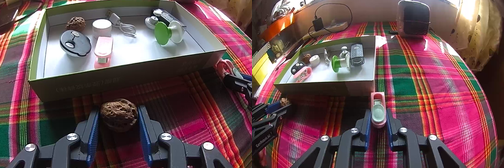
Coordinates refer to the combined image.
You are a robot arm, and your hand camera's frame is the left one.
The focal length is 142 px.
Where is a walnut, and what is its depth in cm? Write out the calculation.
Position in the image: (118, 114)
Endpoints: (102, 120), (137, 110)
Span in pixels = √((137 − 102)² + (120 − 110)²) = 36 px
Actual span ≈ 2.8 cm
Depth = focal length × actual span ÷ span in pixels = 142 × 2.8 ÷ 36 = 11.0 cm
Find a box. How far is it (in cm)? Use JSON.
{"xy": [95, 82], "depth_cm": 12.4}
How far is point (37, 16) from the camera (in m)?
0.241
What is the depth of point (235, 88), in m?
0.136
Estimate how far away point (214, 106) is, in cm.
13.8
